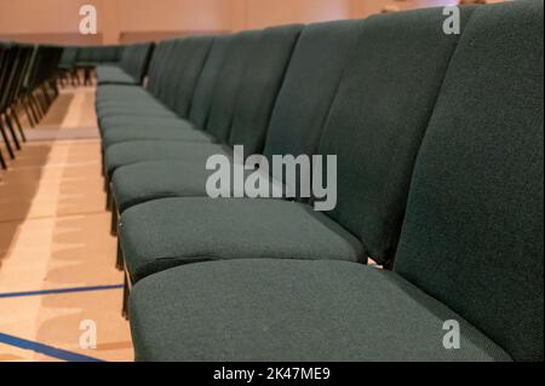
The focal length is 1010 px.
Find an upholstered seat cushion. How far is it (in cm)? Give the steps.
Location: (293, 314)
Opposite edges: (130, 306), (508, 357)
Size in pixels = √((508 − 130)² + (357 − 306)²) = 381 px
Actual size ≈ 45.0 cm
Depth = focal length × actual size ÷ size in pixels = 1010 × 45.0 ÷ 381 = 119.3 cm
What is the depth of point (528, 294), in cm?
113.2
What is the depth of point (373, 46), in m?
1.499
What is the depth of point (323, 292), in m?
1.248
